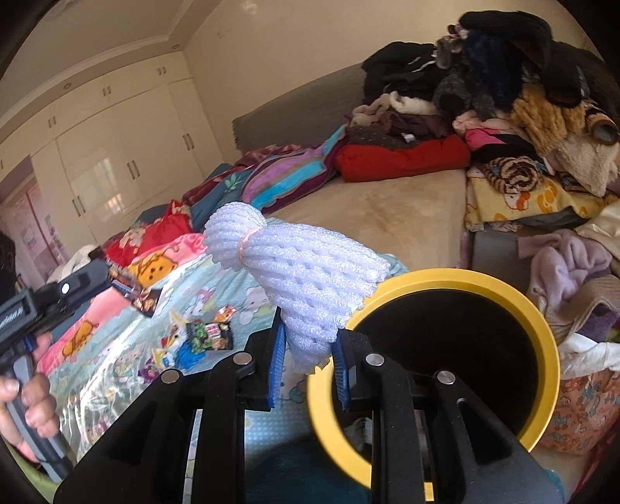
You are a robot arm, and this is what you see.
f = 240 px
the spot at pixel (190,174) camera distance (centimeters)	265.6
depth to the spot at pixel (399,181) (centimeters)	72.7
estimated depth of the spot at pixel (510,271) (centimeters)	57.2
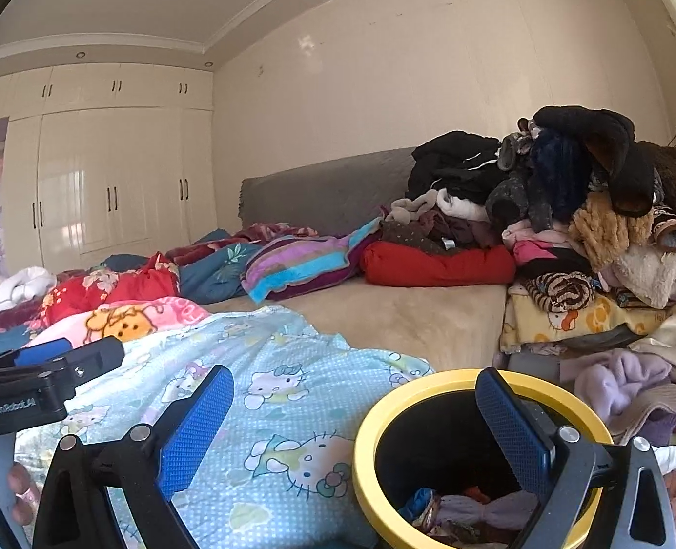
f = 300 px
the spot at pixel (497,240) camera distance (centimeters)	92.5
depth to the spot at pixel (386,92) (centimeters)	172.9
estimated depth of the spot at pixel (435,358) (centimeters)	50.8
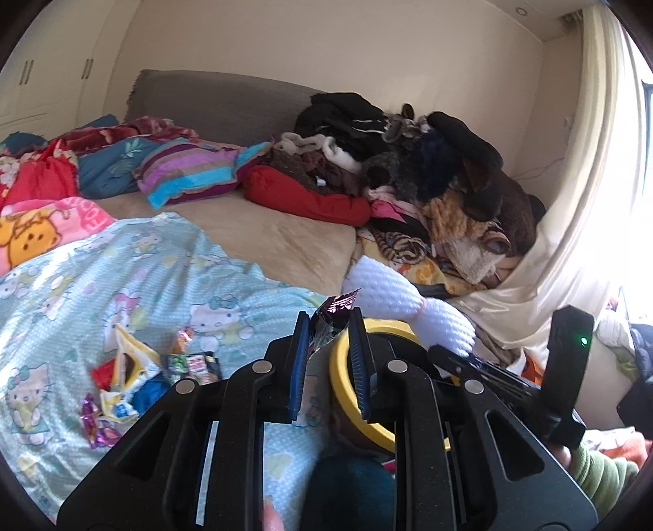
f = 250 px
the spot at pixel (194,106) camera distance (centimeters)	133.9
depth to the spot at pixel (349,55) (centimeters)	132.4
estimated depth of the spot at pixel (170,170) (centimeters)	62.8
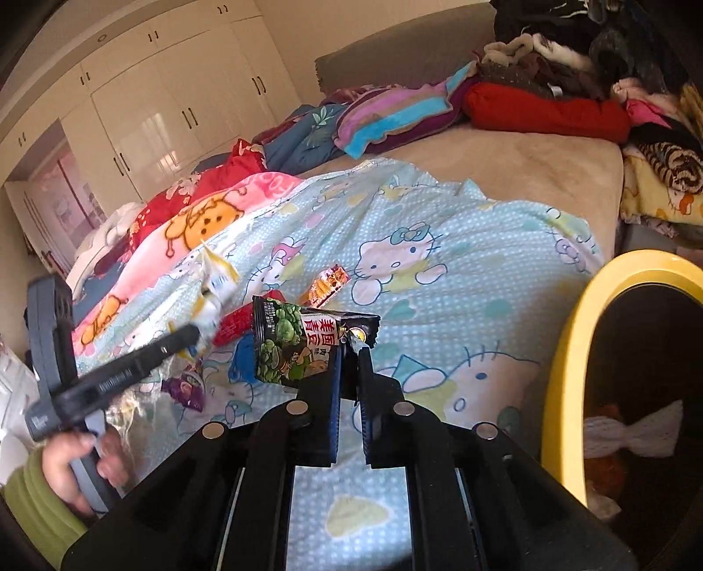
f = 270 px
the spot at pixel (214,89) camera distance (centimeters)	188.6
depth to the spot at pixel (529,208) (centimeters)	23.3
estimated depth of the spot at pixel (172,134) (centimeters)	186.0
